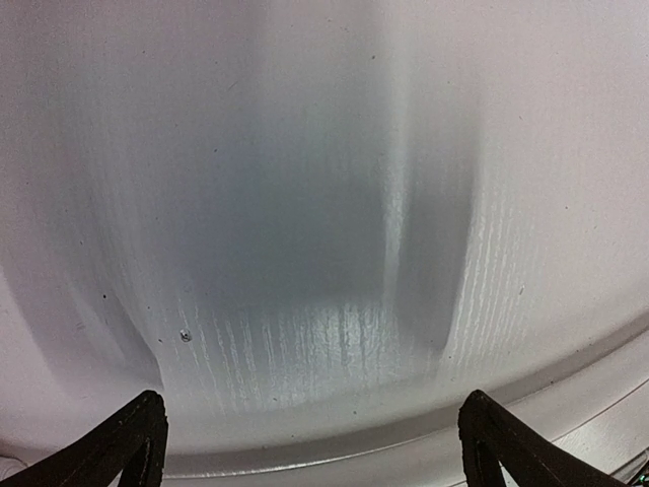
1. Please determine whether pixel (412, 396) is closer to the camera than pixel (347, 261).
No
2. Check whether the distance from the camera to pixel (296, 254) is below 3.9 cm.
No
3. Find the depth of pixel (206, 306). Report lengths in cm.
I'd say 9.0 cm.
4. I want to know how far pixel (39, 278) is from the camera. Report lengths in cm.
8.1 cm.
5. Estimate depth: pixel (203, 214). Report lengths in cm.
Pixel (203, 214) sits about 8.1 cm away.
